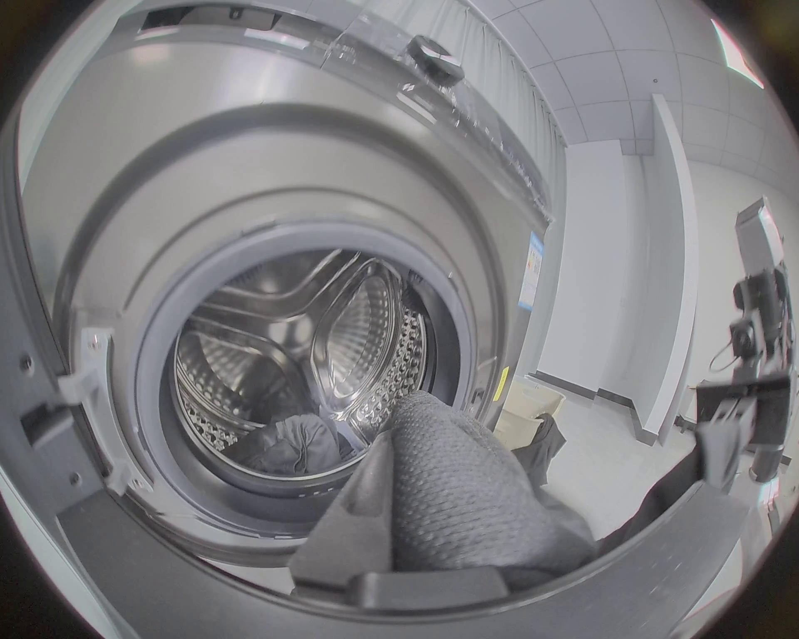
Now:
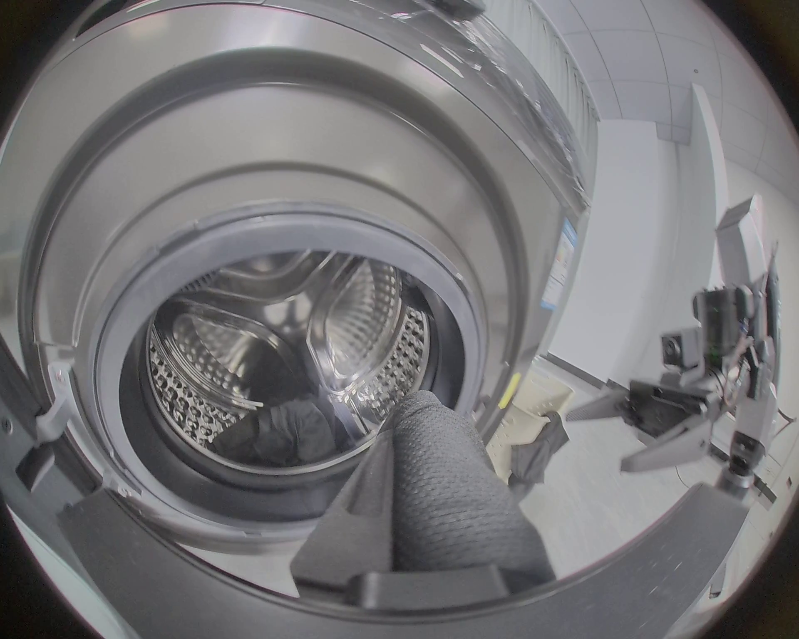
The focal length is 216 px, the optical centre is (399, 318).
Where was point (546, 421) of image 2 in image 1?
[540, 422]
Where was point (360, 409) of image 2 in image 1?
[361, 426]
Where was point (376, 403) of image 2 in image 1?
[375, 419]
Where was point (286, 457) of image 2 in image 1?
[294, 465]
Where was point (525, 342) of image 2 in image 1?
[509, 338]
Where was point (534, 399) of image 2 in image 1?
[527, 409]
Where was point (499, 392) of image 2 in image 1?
[492, 386]
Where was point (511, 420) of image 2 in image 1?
[506, 426]
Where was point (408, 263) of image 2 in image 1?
[414, 265]
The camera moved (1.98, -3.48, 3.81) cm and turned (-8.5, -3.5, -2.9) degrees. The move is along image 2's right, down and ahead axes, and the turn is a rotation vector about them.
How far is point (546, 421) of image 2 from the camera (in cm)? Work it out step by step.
Match in image 1: (540, 422)
Lens distortion: too large to triangulate
Depth ≈ 43.7 cm
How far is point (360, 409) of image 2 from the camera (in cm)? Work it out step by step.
Match in image 1: (361, 426)
Lens distortion: too large to triangulate
Depth ≈ 47.3 cm
